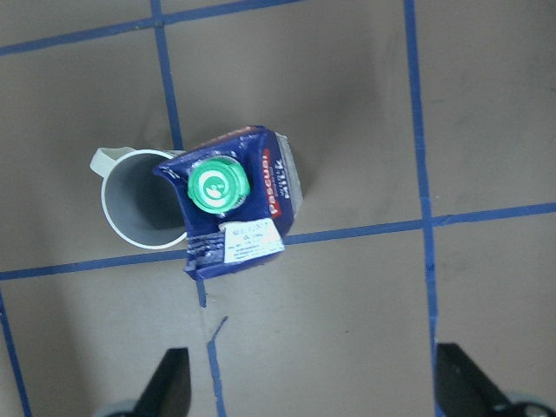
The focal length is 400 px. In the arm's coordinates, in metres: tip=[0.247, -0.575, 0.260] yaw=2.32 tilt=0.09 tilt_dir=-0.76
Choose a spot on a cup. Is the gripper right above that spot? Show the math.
Cup: pixel (140, 200)
Going straight down, the gripper lands at: (314, 239)
Gap right in the picture ~ -0.166 m
Gap up in the picture ~ 0.046 m
Picture right, in the arm's axes = (cos(yaw), sin(yaw)) = (cos(2.32), sin(2.32)) = (-0.681, 0.732)
Picture up, in the arm's axes = (-sin(yaw), cos(yaw)) = (-0.732, -0.681)
Move = gap right * picture right + gap up * picture up = -0.166 * (-0.681, 0.732) + 0.046 * (-0.732, -0.681) = (0.079, -0.153) m
Goal = tip + move = (0.247, -0.575) + (0.079, -0.153) = (0.326, -0.728) m
Distance to move = sqrt(0.079**2 + (-0.153)**2) = 0.172 m
Lined up (within 0.02 m)? 0.172 >= 0.02, so no
